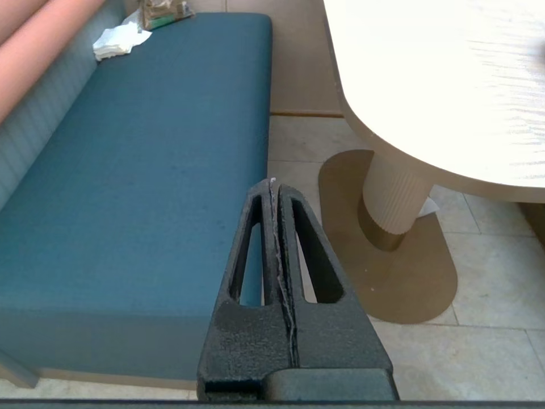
the camera and the surface at column 398, row 149 less than 62 cm apart?
Yes
Need to know the nearer one: the surface at column 328, row 197 or the surface at column 38, row 307.
The surface at column 38, row 307 is closer.
From the camera, how far is the surface at column 396, row 198? Roughly is fine.
Approximately 112 cm.
In this picture, how far from the camera is the surface at column 7, row 247? Roughly is fine.
The depth is 61 cm.
Find the distance between the surface at column 529, row 78 and the camera. Roughly is fine.
Looks like 51 cm.
Depth of the surface at column 336, row 22 from the viewer? Roughly is fine.
About 59 cm.
How far from the surface at column 396, row 198 is the surface at column 7, row 247? Roughly is fine.
My estimate is 97 cm.
